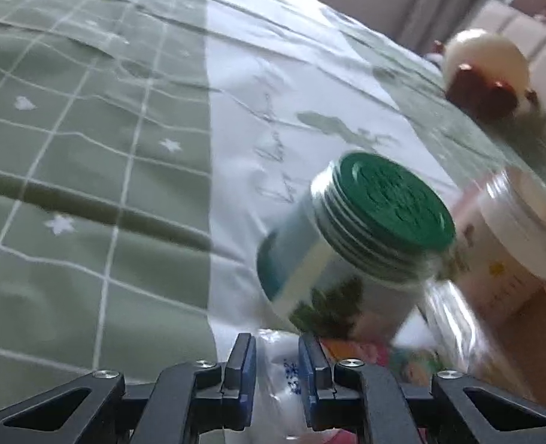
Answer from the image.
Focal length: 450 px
**Question:** What is the depth value of the spot at pixel (524, 215)? Round it.
**Answer:** 9 inches

**Question:** The spot at pixel (476, 343) and the spot at pixel (524, 215): distance? Round it.
**Answer:** 3 inches

**Question:** Of the spot at pixel (534, 3) and the spot at pixel (200, 374), which has the smaller depth?
**Answer:** the spot at pixel (200, 374)

